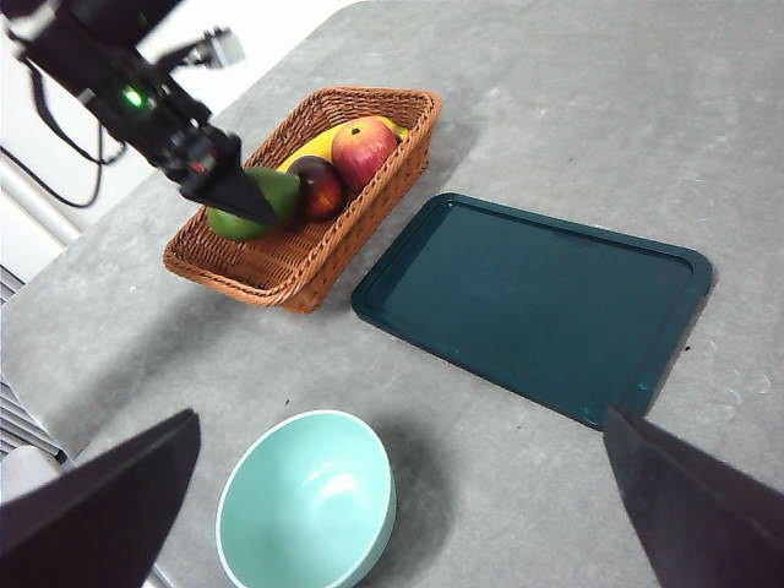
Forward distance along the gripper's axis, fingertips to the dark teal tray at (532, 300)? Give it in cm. 31.0 cm
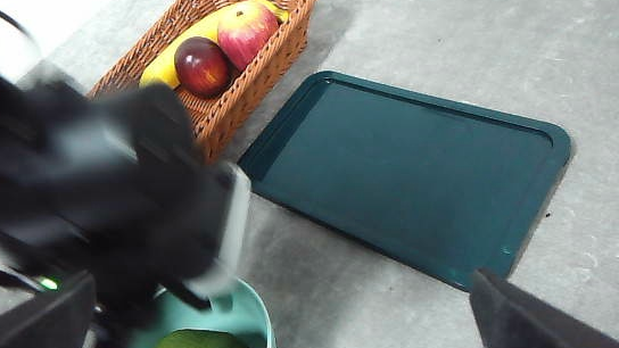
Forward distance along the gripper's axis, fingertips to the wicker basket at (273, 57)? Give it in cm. 44.0 cm
